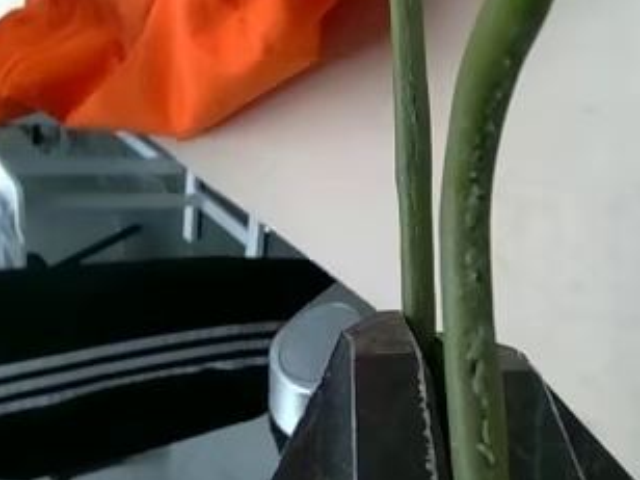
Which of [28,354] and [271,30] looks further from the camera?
[28,354]

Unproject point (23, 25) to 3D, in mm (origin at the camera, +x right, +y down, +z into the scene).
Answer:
(-131, -95, 380)

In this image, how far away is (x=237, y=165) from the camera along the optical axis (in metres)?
0.256

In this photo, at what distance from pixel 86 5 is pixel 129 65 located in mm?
69

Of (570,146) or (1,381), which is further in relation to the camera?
(1,381)

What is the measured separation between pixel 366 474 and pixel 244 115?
0.648 ft

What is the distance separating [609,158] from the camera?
0.446ft

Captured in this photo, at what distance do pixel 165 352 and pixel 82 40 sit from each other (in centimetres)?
54.3

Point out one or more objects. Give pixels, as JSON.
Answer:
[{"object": "wire", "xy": [468, 208]}]

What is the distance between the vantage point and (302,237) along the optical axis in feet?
0.741

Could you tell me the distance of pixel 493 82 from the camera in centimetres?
6.7

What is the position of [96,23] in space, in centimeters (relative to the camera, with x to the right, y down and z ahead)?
(-9.7, -9.4, 36.9)

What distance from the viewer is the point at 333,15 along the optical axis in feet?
0.680

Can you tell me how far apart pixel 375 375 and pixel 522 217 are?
9.1 cm

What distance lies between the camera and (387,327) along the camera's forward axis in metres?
0.079

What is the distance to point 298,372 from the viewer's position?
18.01 inches

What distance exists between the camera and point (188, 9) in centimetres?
23.2

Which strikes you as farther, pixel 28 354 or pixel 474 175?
pixel 28 354
